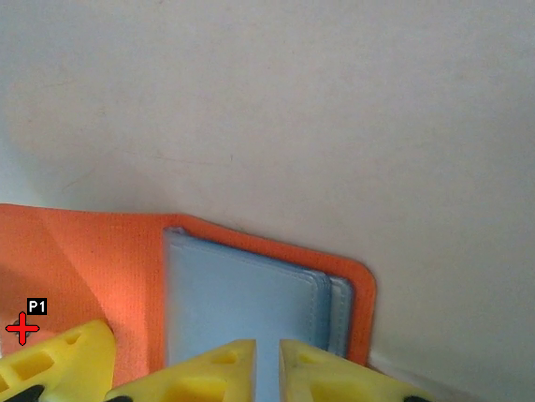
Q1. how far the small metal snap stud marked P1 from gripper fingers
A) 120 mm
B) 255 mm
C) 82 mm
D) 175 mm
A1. A

